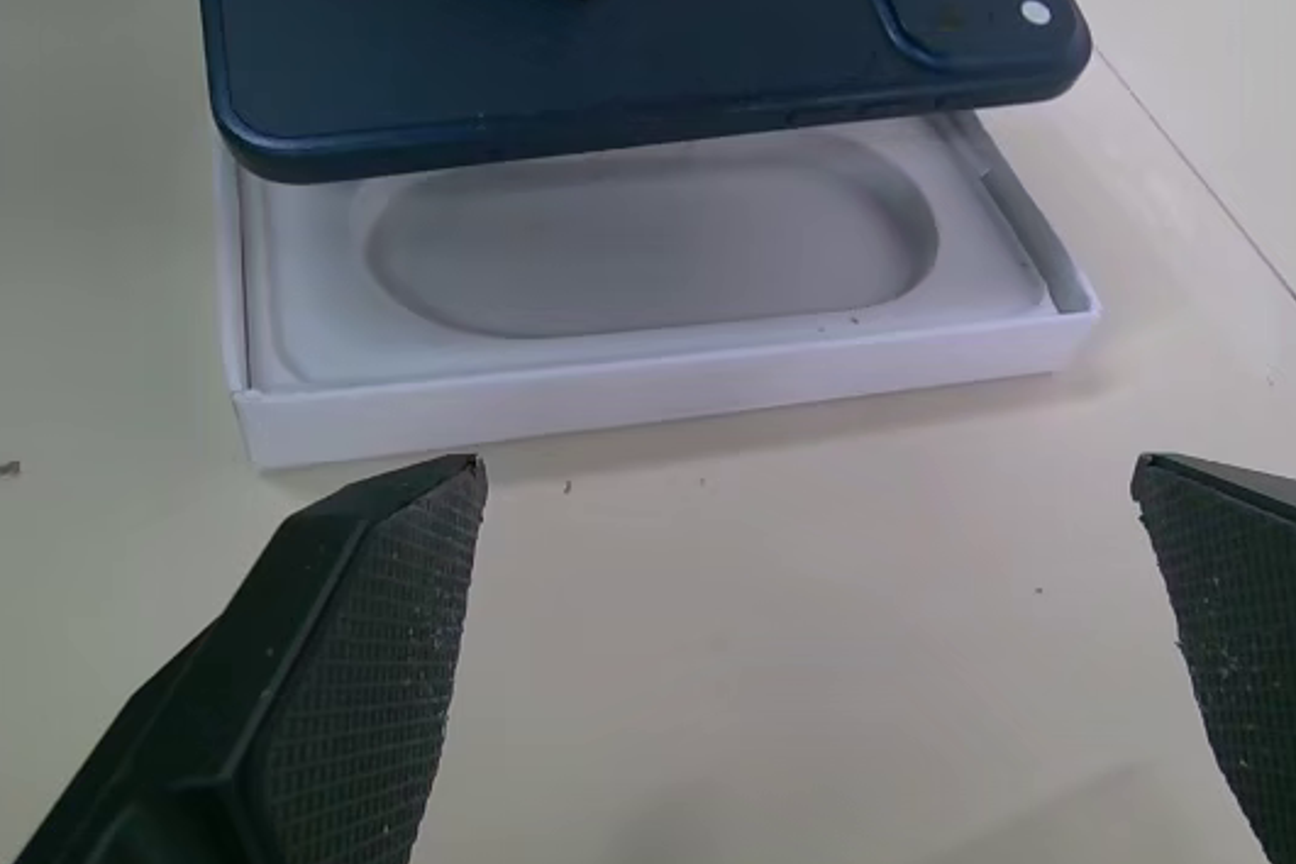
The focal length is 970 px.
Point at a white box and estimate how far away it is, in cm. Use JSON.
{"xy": [665, 362], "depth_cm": 19.1}
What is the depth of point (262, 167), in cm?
14.9
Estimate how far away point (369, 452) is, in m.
0.182
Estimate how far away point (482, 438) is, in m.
0.189
